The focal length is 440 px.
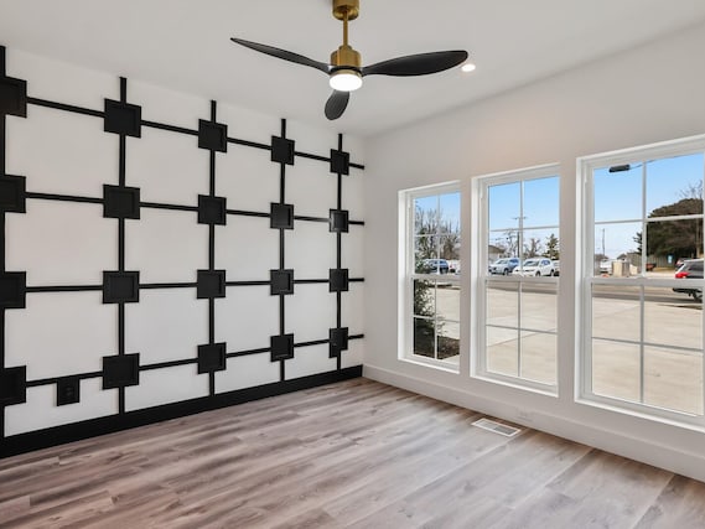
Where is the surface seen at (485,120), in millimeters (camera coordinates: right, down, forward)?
(1180, -1280, 3908)

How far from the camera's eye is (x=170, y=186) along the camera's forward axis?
12.3 feet

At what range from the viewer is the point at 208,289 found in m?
3.98

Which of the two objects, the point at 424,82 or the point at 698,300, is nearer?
the point at 698,300

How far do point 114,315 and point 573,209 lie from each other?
3.65m

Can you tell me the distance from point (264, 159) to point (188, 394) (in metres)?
2.30

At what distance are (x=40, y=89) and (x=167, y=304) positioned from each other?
1.82 m

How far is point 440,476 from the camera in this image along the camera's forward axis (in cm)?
281

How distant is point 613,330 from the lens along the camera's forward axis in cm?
324

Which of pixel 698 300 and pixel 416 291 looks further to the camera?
pixel 416 291

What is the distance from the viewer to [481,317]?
13.4 ft

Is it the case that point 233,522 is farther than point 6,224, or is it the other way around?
point 6,224

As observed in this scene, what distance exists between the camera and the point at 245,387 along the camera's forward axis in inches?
167

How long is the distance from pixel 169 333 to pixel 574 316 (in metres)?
3.28

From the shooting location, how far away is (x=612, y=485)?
267cm

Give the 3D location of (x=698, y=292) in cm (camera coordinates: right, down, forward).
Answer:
(225, 19, 285)

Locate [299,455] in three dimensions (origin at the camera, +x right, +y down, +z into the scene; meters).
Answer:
(-0.38, 1.35, 3.11)

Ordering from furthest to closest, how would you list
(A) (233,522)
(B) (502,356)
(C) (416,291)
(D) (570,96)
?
(C) (416,291) → (B) (502,356) → (D) (570,96) → (A) (233,522)

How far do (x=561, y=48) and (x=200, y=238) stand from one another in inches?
126

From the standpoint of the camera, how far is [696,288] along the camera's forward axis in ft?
9.29

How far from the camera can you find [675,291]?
294cm

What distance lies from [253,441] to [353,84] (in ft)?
8.61

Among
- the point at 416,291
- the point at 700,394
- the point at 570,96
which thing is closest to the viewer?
the point at 700,394
